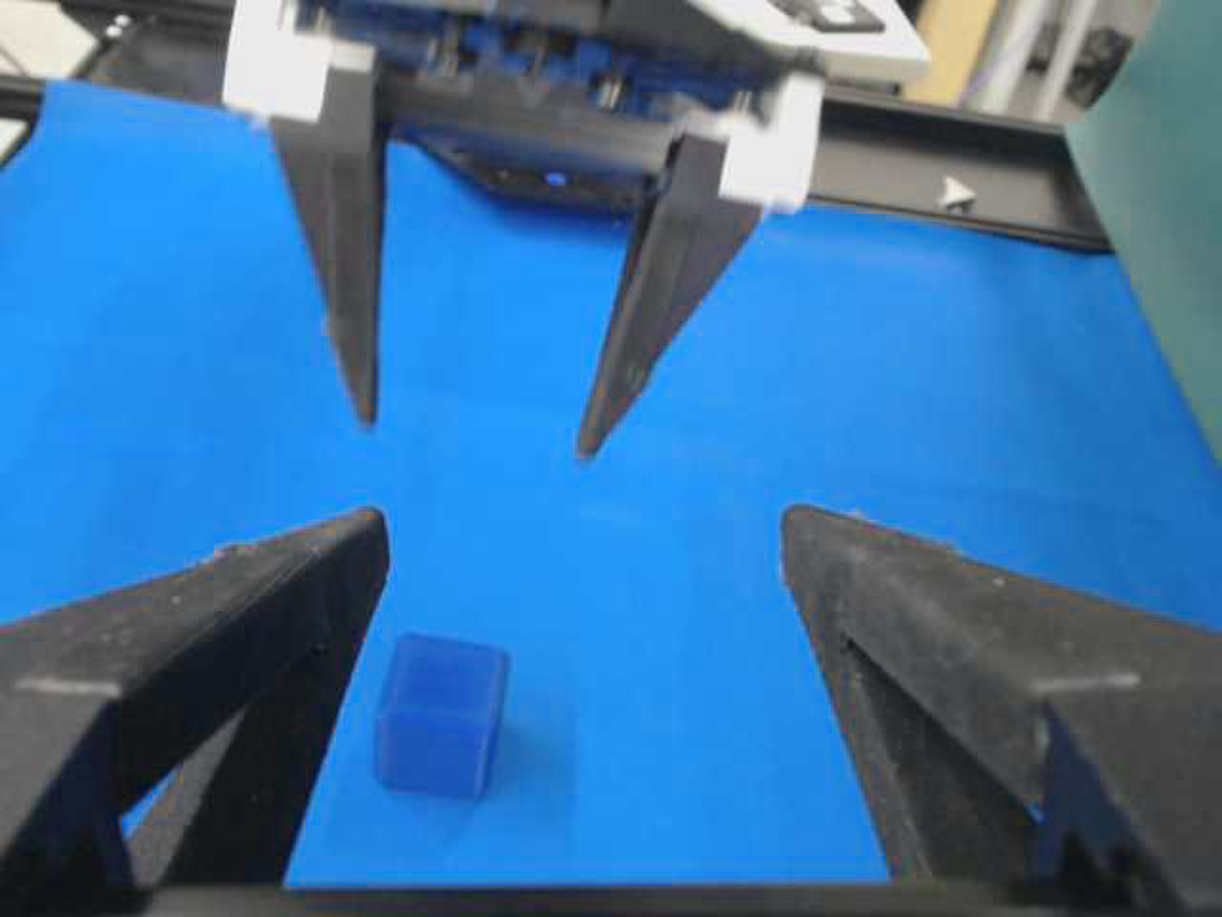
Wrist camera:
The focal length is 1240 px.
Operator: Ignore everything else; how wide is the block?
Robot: 38mm
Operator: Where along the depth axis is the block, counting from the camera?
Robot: 395mm
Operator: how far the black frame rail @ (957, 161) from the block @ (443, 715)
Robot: 594mm
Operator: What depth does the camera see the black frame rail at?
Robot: 829mm
